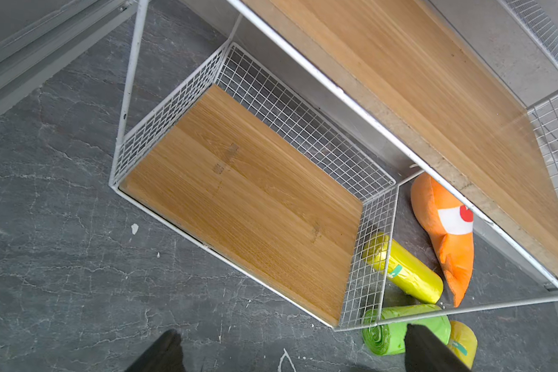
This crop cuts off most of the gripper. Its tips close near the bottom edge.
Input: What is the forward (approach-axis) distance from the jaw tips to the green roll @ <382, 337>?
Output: 17.3 centimeters more.
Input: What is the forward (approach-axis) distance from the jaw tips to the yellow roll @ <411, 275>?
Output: 25.9 centimeters more.
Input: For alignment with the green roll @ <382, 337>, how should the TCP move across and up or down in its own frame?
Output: The sideways and vertical offset from the gripper's axis to the green roll @ <382, 337> is 10.8 centimeters to the right and 22.8 centimeters down.
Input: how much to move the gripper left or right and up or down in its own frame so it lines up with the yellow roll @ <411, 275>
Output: The gripper should go 17.2 centimeters to the right and 21.5 centimeters down.
